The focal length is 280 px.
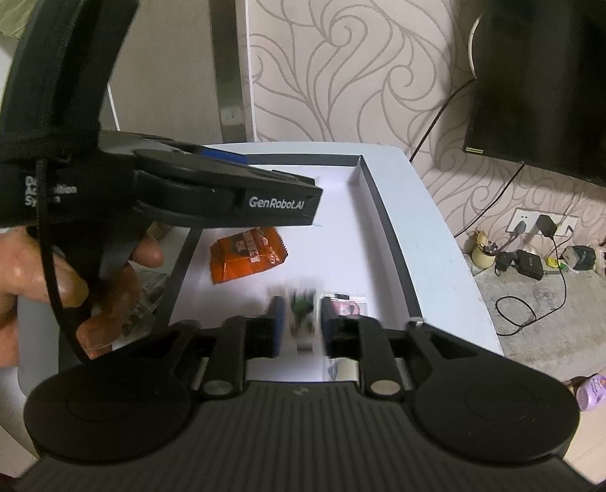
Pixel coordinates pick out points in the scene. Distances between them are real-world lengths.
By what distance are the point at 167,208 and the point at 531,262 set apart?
3.124 feet

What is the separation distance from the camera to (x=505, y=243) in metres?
0.697

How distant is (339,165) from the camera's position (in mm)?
337

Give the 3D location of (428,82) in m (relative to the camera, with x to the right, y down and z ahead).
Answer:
(0.254, -0.313, 0.465)

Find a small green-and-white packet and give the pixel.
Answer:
[302, 316]

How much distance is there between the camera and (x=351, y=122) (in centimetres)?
54.5

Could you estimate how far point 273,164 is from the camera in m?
0.334

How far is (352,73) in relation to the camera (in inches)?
18.79

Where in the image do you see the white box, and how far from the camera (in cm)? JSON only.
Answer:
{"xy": [383, 223], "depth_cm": 24.1}

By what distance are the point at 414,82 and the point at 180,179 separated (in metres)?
0.551

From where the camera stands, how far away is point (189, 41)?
0.399m

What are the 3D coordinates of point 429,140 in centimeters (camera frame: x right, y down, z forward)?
(27.6, -21.2, 54.8)

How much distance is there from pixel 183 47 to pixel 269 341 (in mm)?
550

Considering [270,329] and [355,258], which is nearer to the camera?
[270,329]

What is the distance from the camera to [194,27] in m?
0.382

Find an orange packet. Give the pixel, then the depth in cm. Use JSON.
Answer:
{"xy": [248, 256], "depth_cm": 22.0}

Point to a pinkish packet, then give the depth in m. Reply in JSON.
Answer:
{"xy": [350, 303], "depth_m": 0.210}

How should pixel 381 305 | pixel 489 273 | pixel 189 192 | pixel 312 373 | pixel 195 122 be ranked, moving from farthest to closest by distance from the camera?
pixel 489 273, pixel 195 122, pixel 381 305, pixel 312 373, pixel 189 192

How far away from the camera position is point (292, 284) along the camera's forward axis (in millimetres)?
226

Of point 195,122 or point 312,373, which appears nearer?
point 312,373

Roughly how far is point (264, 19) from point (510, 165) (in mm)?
647
